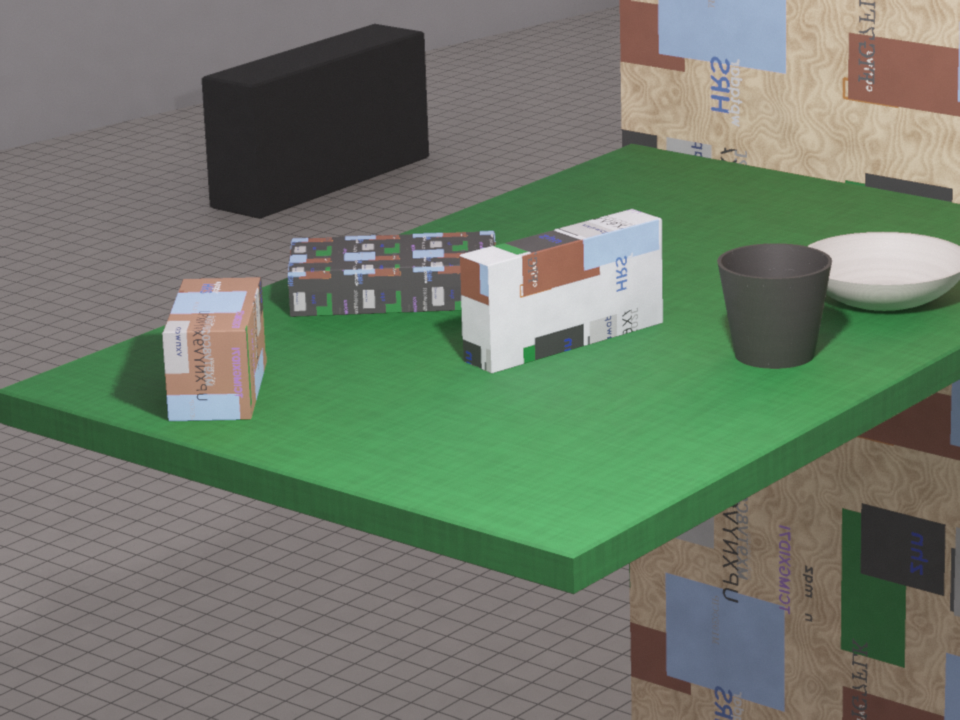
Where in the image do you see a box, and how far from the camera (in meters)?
(215, 349), 2.307 meters

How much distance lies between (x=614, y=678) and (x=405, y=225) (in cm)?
187.0

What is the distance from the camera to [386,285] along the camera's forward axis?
2.54 meters

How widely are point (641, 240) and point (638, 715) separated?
35.57 inches

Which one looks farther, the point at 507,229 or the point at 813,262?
the point at 507,229

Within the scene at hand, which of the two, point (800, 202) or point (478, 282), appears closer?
point (478, 282)

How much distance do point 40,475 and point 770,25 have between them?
1.75 m

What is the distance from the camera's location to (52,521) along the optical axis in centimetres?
413.4

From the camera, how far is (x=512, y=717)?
353.1 centimetres

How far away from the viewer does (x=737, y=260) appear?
7.971ft

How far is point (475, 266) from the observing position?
7.836 feet

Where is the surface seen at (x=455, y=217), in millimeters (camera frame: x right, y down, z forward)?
(-23, -132, 2804)

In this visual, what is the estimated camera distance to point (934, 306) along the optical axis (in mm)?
2524

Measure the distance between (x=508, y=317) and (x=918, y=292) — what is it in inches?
13.59

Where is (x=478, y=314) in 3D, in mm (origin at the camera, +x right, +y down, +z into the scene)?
(-1, -36, 2400)

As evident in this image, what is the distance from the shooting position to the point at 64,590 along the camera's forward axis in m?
3.92

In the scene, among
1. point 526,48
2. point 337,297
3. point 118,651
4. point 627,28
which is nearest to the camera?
point 337,297

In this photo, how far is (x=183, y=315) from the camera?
2338 mm
